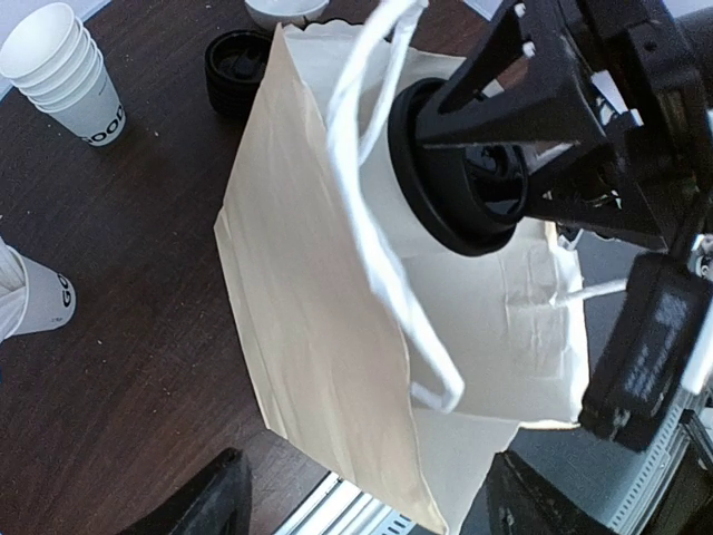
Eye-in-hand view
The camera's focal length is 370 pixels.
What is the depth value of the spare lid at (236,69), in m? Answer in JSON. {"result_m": 0.342}
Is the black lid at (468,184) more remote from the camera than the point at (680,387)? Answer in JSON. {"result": true}
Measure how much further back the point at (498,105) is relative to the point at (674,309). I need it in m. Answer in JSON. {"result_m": 0.025}
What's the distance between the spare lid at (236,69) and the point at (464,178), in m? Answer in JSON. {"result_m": 0.327}
